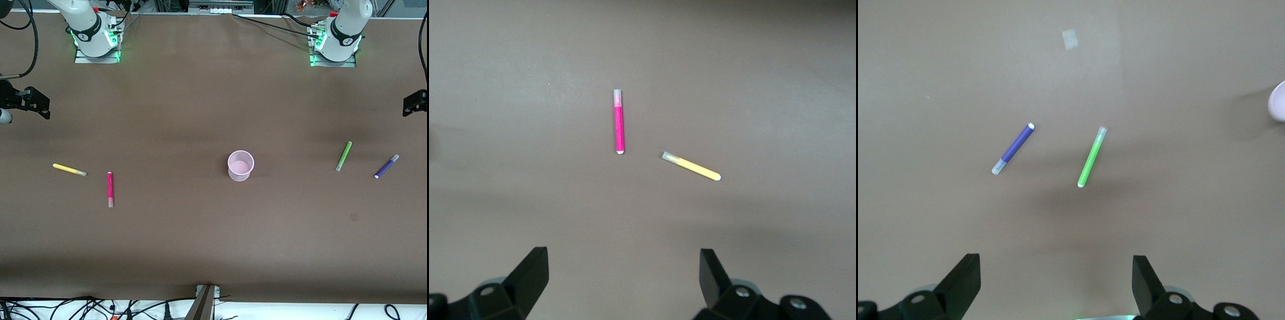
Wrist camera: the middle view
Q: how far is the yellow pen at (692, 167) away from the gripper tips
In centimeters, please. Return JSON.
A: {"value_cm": 41.0}
